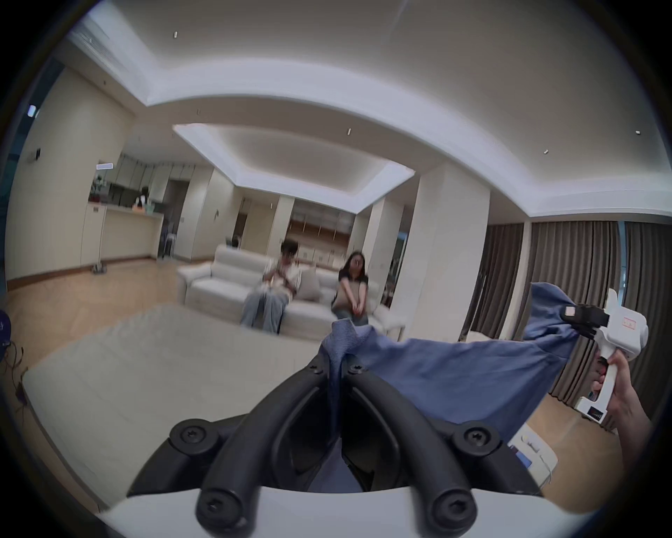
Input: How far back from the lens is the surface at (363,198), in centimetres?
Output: Approximately 481.9 cm
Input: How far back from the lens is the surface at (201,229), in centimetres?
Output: Approximately 423.6 cm
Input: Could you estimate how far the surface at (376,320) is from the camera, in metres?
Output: Approximately 2.322 m
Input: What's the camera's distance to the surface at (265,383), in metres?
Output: Approximately 0.651 m
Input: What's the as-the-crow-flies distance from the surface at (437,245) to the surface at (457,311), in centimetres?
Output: Approximately 85.3 cm
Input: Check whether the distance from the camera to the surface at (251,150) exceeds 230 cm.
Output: Yes
